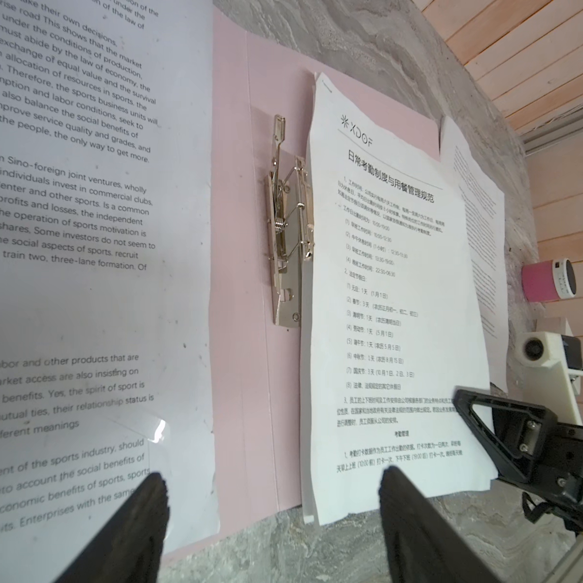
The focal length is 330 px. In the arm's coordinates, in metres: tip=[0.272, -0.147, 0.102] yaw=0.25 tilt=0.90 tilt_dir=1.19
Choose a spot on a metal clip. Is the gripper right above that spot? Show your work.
Metal clip: at (283, 205)
Going straight down, the gripper lands at: (163, 443)
Gap right in the image ~ 0.068 m
Gap up in the image ~ 0.136 m
Image right, in the arm's axes = (cos(yaw), sin(yaw)) = (cos(0.25), sin(0.25)) = (0.969, 0.247)
Image up, in the arm's axes = (-sin(yaw), cos(yaw)) = (-0.247, 0.969)
Move = gap right * image right + gap up * image up = 0.068 * (0.969, 0.247) + 0.136 * (-0.247, 0.969) = (0.032, 0.149) m
New position = tip + move = (0.272, -0.147) + (0.032, 0.149) = (0.304, 0.002) m
Distance to move = sqrt(0.032**2 + 0.149**2) = 0.152 m
Lined up (within 0.02 m)? 0.152 >= 0.02, so no
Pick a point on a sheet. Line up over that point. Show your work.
Sheet: at (15, 138)
Going straight down, the gripper lands at: (163, 443)
Gap right in the image ~ -0.075 m
Gap up in the image ~ 0.126 m
Image right, in the arm's axes = (cos(yaw), sin(yaw)) = (cos(0.25), sin(0.25)) = (0.969, 0.247)
Image up, in the arm's axes = (-sin(yaw), cos(yaw)) = (-0.247, 0.969)
Move = gap right * image right + gap up * image up = -0.075 * (0.969, 0.247) + 0.126 * (-0.247, 0.969) = (-0.104, 0.104) m
New position = tip + move = (0.272, -0.147) + (-0.104, 0.104) = (0.168, -0.043) m
Distance to move = sqrt((-0.104)**2 + 0.104**2) = 0.147 m
Lined up before moving (within 0.02 m)? 0.147 >= 0.02, so no
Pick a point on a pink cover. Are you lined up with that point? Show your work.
Pink cover: at (264, 77)
Going straight down, the gripper lands at: (163, 443)
Gap right in the image ~ 0.056 m
Gap up in the image ~ 0.231 m
Image right, in the arm's axes = (cos(yaw), sin(yaw)) = (cos(0.25), sin(0.25)) = (0.969, 0.247)
Image up, in the arm's axes = (-sin(yaw), cos(yaw)) = (-0.247, 0.969)
Move = gap right * image right + gap up * image up = 0.056 * (0.969, 0.247) + 0.231 * (-0.247, 0.969) = (-0.003, 0.238) m
New position = tip + move = (0.272, -0.147) + (-0.003, 0.238) = (0.269, 0.091) m
Distance to move = sqrt((-0.003)**2 + 0.238**2) = 0.238 m
Lined up (within 0.02 m)? 0.238 >= 0.02, so no
